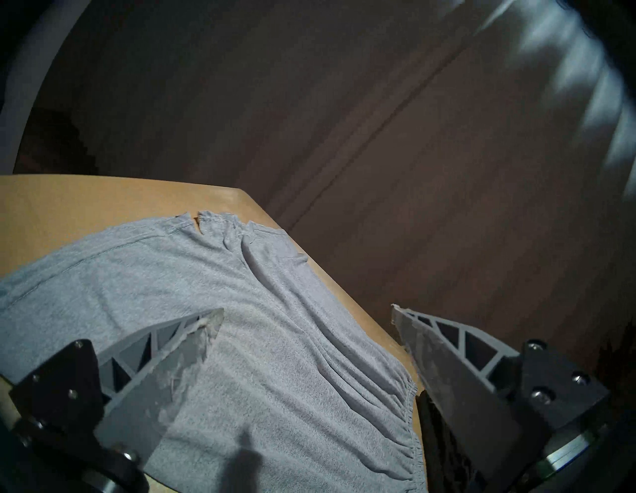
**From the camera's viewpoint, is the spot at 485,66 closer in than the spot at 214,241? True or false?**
false

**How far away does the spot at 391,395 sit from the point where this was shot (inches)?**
13.1 in

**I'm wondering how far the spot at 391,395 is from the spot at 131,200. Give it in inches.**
16.9 in

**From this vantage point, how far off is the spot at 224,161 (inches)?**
43.0 in

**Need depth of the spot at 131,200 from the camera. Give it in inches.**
10.1 in

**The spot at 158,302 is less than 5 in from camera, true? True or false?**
false

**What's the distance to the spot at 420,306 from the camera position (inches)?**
40.7 in

